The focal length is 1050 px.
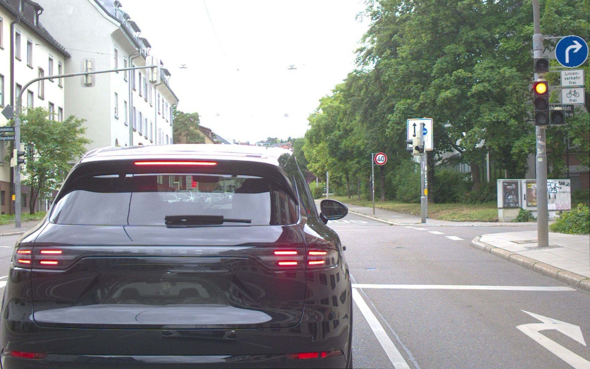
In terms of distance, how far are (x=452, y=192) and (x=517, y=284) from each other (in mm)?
46499

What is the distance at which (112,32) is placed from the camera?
6863 cm

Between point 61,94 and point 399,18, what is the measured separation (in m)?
22.6

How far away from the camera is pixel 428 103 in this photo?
43068mm

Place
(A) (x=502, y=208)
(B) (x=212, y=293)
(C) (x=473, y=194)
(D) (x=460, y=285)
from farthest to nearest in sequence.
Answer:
1. (C) (x=473, y=194)
2. (A) (x=502, y=208)
3. (D) (x=460, y=285)
4. (B) (x=212, y=293)

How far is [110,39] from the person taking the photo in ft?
225

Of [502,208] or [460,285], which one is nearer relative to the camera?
[460,285]

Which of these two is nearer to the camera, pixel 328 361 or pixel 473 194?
pixel 328 361

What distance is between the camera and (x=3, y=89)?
51126 millimetres

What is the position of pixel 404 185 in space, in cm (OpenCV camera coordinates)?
(770, 35, 7262)

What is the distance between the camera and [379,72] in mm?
54601

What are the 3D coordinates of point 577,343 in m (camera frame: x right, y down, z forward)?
(2.58, 1.47, 9.53)

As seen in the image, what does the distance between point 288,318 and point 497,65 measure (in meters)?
36.5

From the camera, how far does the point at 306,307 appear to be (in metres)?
5.47

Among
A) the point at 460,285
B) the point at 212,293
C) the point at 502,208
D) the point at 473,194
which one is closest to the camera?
the point at 212,293

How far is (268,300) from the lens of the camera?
5.24m

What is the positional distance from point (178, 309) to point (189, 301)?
9cm

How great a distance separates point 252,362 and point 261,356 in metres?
0.10

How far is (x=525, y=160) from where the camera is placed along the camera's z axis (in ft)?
138

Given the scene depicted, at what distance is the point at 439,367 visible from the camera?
8.26 metres

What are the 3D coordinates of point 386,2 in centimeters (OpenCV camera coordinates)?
(488, -921, 5480)

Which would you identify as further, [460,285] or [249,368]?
[460,285]

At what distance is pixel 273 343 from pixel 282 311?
0.18 metres
